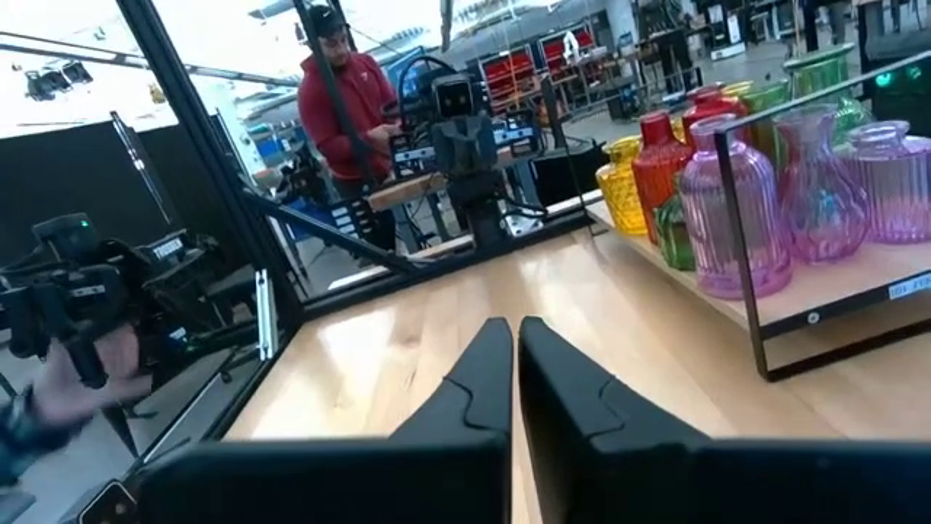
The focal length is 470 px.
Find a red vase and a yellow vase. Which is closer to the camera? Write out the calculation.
Red vase: pixel (661, 160), depth ≈ 44.9 cm
Yellow vase: pixel (616, 173), depth ≈ 52.3 cm
Compare the depths: 44.9 < 52.3
Closer: red vase
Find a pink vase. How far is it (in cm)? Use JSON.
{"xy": [754, 176], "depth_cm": 31.2}
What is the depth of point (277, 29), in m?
3.713
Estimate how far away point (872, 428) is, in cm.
25.8
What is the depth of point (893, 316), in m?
0.315
